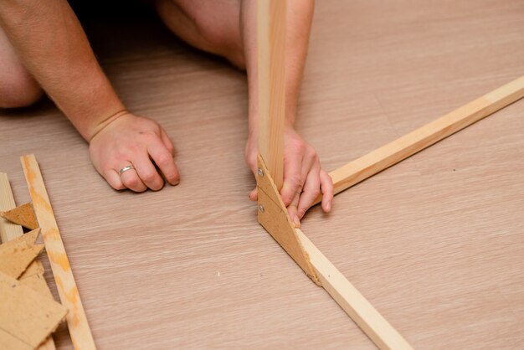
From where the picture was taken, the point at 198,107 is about 1.35 m away.
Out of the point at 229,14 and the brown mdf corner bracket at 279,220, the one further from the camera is the point at 229,14.
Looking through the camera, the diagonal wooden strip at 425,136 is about 1.27 m away.
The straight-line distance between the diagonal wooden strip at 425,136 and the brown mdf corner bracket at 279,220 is 0.26 m.
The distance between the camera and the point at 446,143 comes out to 1.30 m.
